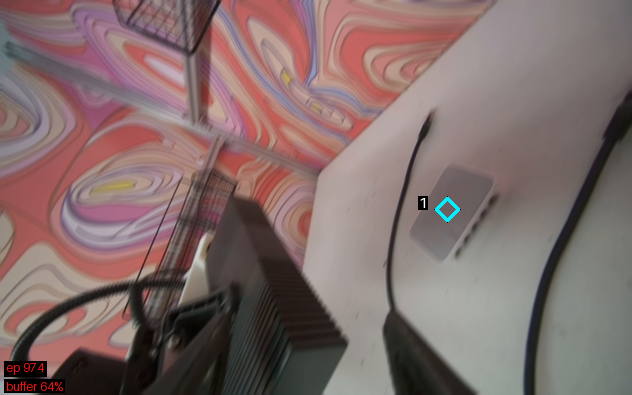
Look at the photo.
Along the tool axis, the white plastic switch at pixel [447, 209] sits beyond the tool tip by 0.162 metres.
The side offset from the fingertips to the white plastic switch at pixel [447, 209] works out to 0.172 metres to the right.
